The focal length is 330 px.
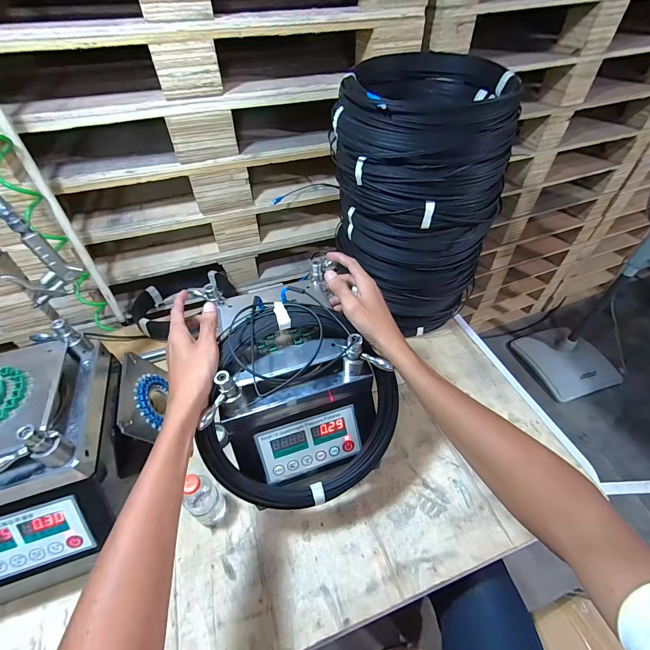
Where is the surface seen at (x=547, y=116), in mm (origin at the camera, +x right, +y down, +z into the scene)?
(667, -624, 984)

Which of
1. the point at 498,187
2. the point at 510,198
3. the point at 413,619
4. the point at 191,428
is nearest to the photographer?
the point at 191,428

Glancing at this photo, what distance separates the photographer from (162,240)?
100.9cm

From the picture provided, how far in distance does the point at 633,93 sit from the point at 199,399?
1.545 m

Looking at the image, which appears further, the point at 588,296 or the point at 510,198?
the point at 588,296

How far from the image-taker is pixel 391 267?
0.659 m

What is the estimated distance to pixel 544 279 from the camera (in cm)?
166.0

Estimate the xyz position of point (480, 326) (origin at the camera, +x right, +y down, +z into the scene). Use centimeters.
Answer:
(84.5, 0.7, 178.3)

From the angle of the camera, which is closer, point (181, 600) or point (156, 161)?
point (181, 600)

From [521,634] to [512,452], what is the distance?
38.5 centimetres

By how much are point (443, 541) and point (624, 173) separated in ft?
4.970

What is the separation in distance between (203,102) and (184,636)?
36.80 inches

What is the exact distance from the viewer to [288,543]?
541 mm

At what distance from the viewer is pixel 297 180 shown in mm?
962

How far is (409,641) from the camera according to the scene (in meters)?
1.008

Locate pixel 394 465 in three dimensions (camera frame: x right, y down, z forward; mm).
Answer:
(131, 262, 616)

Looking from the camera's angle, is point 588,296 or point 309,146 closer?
point 309,146

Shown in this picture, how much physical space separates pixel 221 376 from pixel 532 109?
1.273 m

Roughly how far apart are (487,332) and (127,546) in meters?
1.912

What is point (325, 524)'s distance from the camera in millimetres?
557

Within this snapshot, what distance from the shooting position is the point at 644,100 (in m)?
1.083

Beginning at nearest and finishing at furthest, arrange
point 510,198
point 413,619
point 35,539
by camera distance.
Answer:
point 35,539 → point 413,619 → point 510,198

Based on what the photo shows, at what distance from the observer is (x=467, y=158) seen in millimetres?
501
